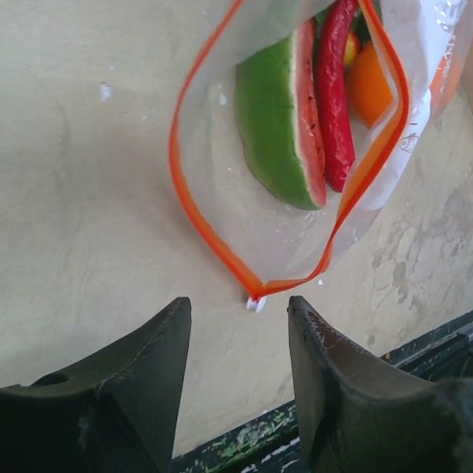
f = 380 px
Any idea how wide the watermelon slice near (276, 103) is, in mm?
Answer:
I'd estimate 54 mm.
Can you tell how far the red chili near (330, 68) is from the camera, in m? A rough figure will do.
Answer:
The depth is 0.25 m.
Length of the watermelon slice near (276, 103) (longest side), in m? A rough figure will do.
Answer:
0.10 m end to end.
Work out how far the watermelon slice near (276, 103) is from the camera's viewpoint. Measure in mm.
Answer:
It's roughly 225 mm from the lens.
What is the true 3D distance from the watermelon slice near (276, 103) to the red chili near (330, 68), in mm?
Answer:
Best guess: 57 mm.
